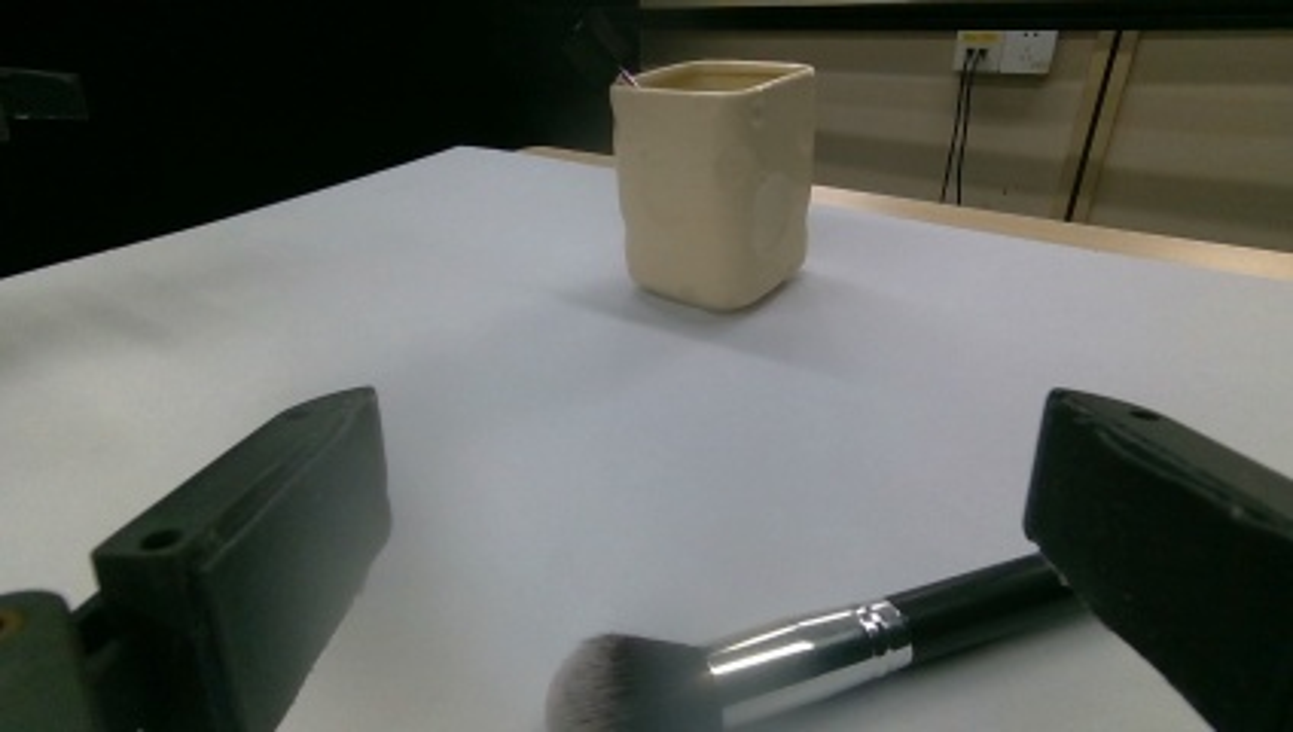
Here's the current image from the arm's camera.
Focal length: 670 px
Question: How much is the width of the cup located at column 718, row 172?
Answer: Best guess: 9.5cm.

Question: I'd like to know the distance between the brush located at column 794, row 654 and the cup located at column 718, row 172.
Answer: Roughly 20.8cm in a straight line.

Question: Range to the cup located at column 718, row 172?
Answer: Approximately 29.6cm.

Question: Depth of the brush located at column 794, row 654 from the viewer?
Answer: Estimated at 15.7cm.

